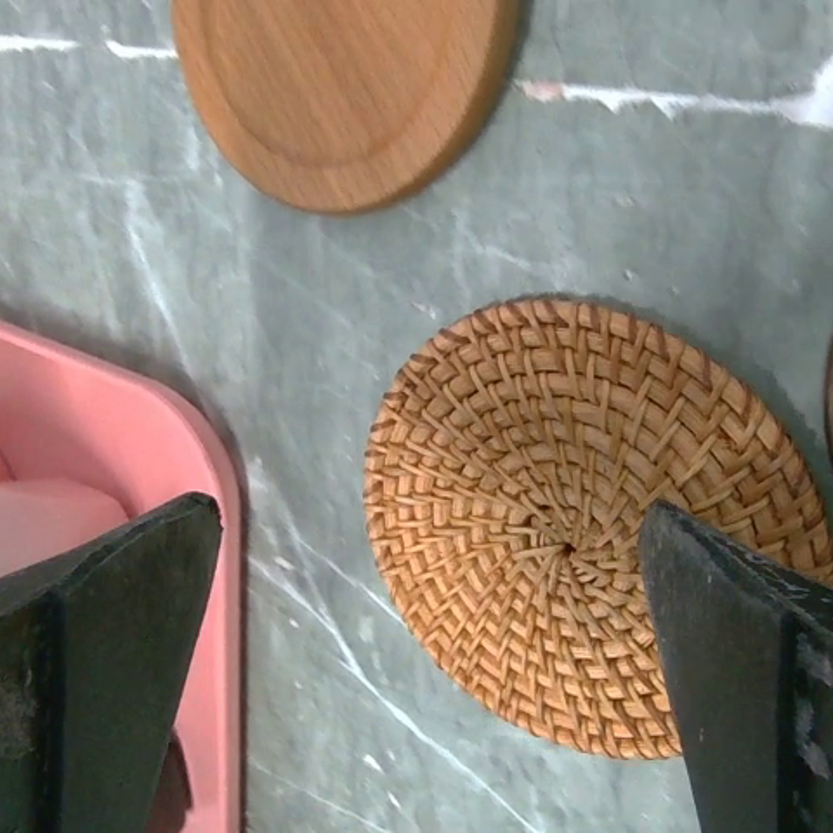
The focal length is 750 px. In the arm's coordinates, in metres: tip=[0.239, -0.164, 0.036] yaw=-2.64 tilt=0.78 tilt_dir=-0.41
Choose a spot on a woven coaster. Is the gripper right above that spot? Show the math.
Woven coaster: at (599, 521)
Where the gripper would land: (485, 472)
Gap right in the image ~ 0.027 m
Gap up in the image ~ -0.005 m
Image right, in the arm's axes = (cos(yaw), sin(yaw)) = (cos(-2.64), sin(-2.64)) = (-0.877, -0.481)
Image up, in the arm's axes = (-sin(yaw), cos(yaw)) = (0.481, -0.877)
Move = gap right * image right + gap up * image up = 0.027 * (-0.877, -0.481) + (-0.005) * (0.481, -0.877) = (-0.026, -0.009) m
New position = tip + move = (0.239, -0.164) + (-0.026, -0.009) = (0.213, -0.173) m
Length of the move = sqrt((-0.026)**2 + (-0.009)**2) = 0.028 m
Lined up (within 0.02 m)? 0.028 >= 0.02, so no
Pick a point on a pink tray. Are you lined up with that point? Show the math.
Pink tray: at (139, 417)
Where the gripper would land: (485, 472)
Gap right in the image ~ -0.126 m
Gap up in the image ~ -0.009 m (measured in the arm's xy plane; from this camera angle, the point appears above the landing spot)
Image right, in the arm's axes = (cos(yaw), sin(yaw)) = (cos(-2.64), sin(-2.64)) = (-0.877, -0.481)
Image up, in the arm's axes = (-sin(yaw), cos(yaw)) = (0.481, -0.877)
Move = gap right * image right + gap up * image up = -0.126 * (-0.877, -0.481) + (-0.009) * (0.481, -0.877) = (0.106, 0.068) m
New position = tip + move = (0.239, -0.164) + (0.106, 0.068) = (0.345, -0.096) m
Length of the move = sqrt(0.106**2 + 0.068**2) = 0.126 m
Lined up (within 0.02 m)? 0.126 >= 0.02, so no
